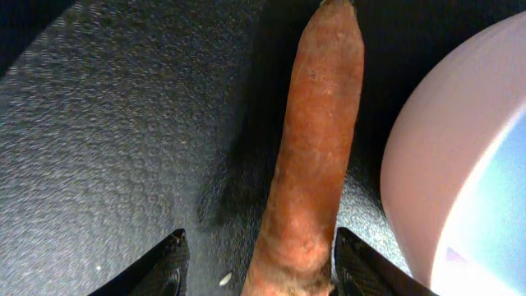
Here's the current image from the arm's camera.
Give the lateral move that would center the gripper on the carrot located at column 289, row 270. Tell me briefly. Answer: Just about 0.9 cm right.
